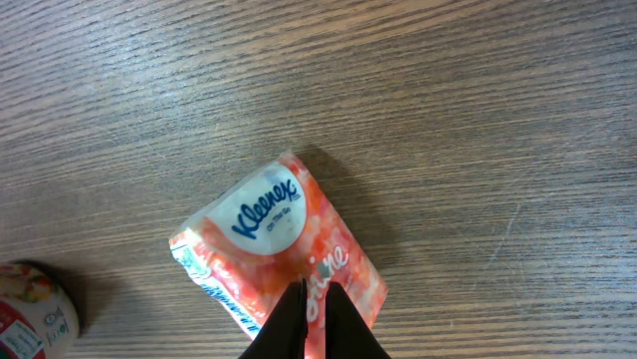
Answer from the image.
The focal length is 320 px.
Which is nearer to the camera, would you say: point <376, 118> or point <425, 326>?
Answer: Point <376, 118>.
Would you say point <550, 27> is behind point <439, 300>, depth-wise, from the camera's view?
Answer: No.
Based on this photo, what's the distance between point <334, 65> and point <114, 293>? A rough figure will do. Write numbers in words.
Answer: One hundred seventy-five millimetres.
How far back from the lens is point <114, 293>? A rough figure will do. Write numbers in words.
Answer: One hundred eighty-four millimetres.
